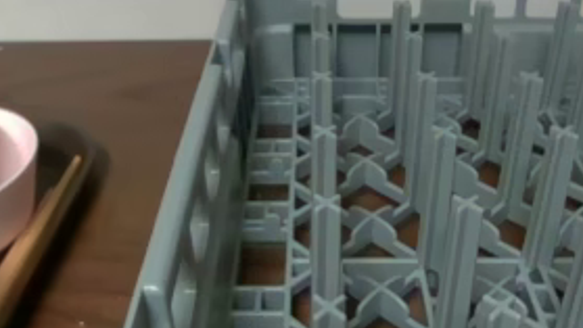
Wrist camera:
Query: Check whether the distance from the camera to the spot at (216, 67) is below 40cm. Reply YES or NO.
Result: YES.
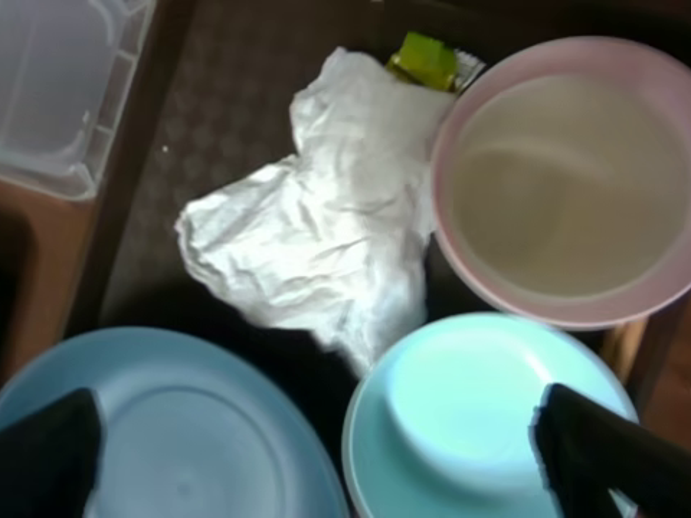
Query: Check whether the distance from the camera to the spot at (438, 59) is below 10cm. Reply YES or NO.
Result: NO.
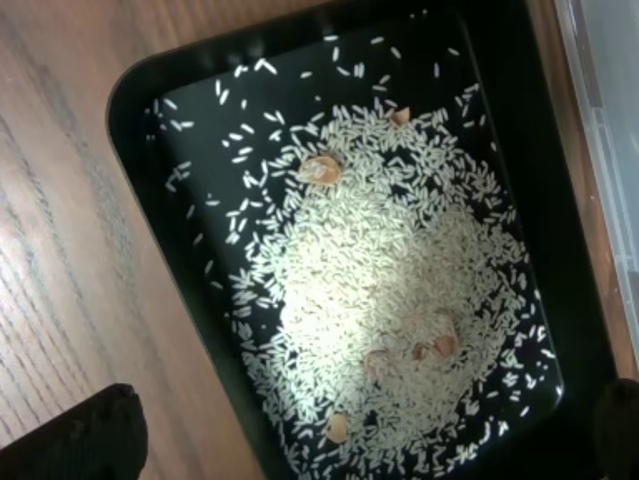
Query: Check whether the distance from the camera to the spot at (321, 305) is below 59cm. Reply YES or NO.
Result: YES.
